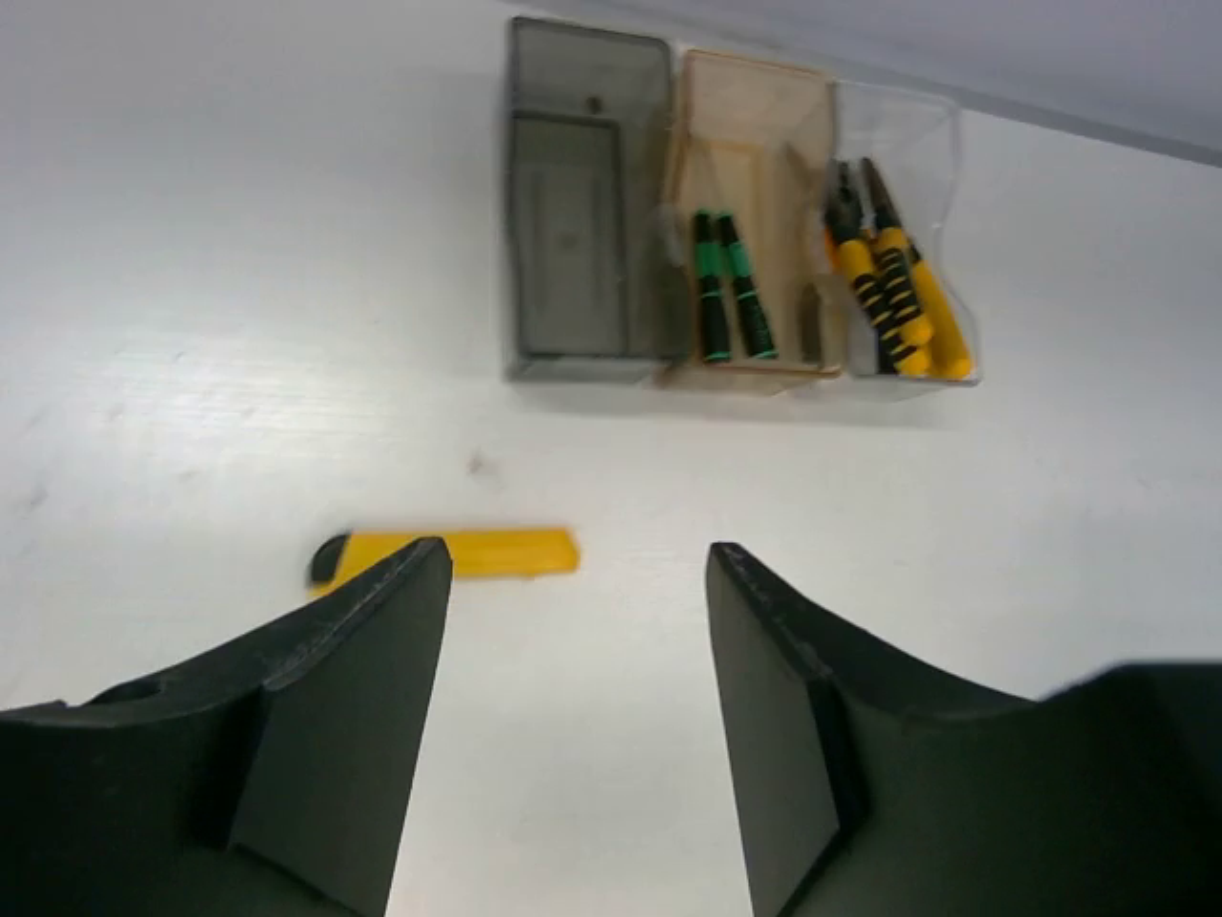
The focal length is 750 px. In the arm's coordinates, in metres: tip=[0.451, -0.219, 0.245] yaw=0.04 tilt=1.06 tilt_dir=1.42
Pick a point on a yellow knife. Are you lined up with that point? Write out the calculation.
Yellow knife: pixel (508, 553)
Spot straight below the gripper: (448, 569)
Offset right in the image: about 0.027 m
Offset up in the image: about 0.008 m
Image right, in the arm's axes = (cos(yaw), sin(yaw)) = (cos(0.04), sin(0.04)) = (0.999, 0.040)
Image up, in the arm's axes = (-sin(yaw), cos(yaw)) = (-0.040, 0.999)
Move = offset right * image right + offset up * image up = 0.027 * (0.999, 0.040) + 0.008 * (-0.040, 0.999) = (0.027, 0.009) m
Goal = tip + move = (0.451, -0.219) + (0.027, 0.009) = (0.478, -0.210) m
Length of the move = sqrt(0.027^2 + 0.009^2) = 0.028 m
Lined up (within 0.02 m)? 0.028 >= 0.02, so no
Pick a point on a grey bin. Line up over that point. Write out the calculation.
Grey bin: pixel (583, 201)
Spot straight below the gripper: (448, 569)
Offset right in the image: about 0.064 m
Offset up in the image: about 0.197 m
Image right, in the arm's axes = (cos(yaw), sin(yaw)) = (cos(0.04), sin(0.04)) = (0.999, 0.040)
Image up, in the arm's axes = (-sin(yaw), cos(yaw)) = (-0.040, 0.999)
Move = offset right * image right + offset up * image up = 0.064 * (0.999, 0.040) + 0.197 * (-0.040, 0.999) = (0.056, 0.199) m
Goal = tip + move = (0.451, -0.219) + (0.056, 0.199) = (0.507, -0.020) m
Length of the move = sqrt(0.056^2 + 0.199^2) = 0.207 m
Lined up already (within 0.02 m)? 0.207 >= 0.02, so no
